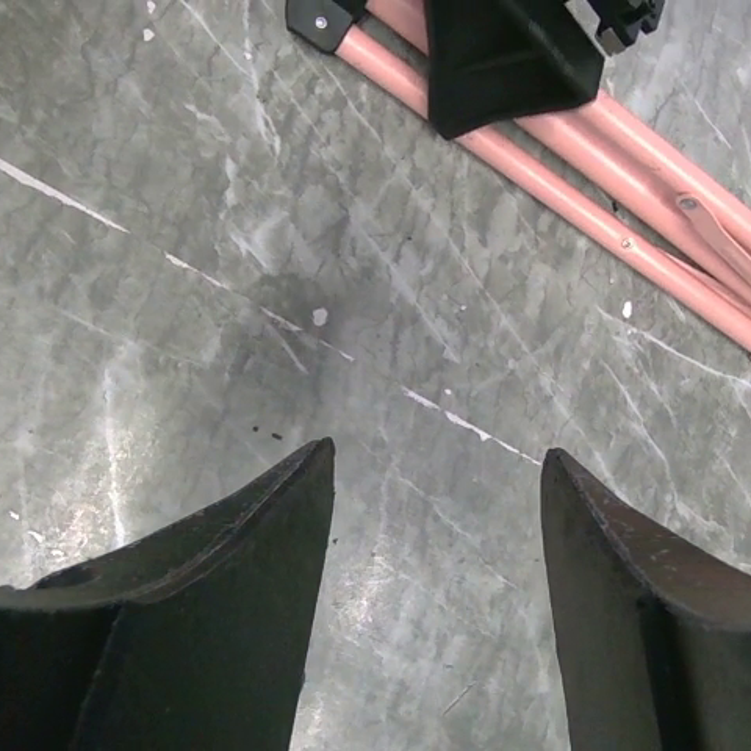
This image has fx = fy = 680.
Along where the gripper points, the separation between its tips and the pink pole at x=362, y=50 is 0.189 meters.
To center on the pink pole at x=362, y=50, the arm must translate left.
